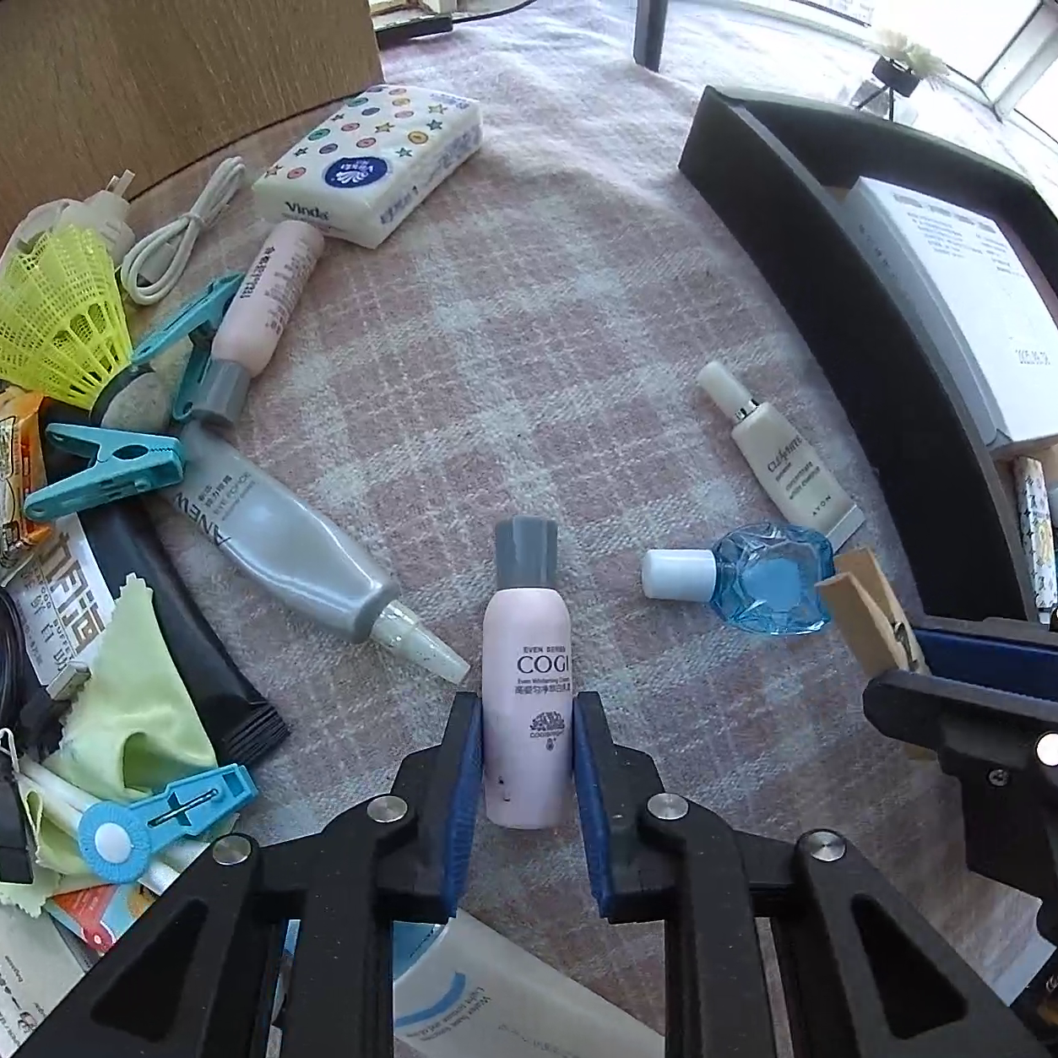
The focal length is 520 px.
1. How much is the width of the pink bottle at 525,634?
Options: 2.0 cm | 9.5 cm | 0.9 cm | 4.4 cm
2.0 cm
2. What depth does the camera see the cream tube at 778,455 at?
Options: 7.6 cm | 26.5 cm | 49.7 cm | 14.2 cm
14.2 cm
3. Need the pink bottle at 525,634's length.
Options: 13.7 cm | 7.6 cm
7.6 cm
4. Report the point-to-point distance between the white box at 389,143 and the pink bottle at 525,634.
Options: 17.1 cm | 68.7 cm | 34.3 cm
17.1 cm
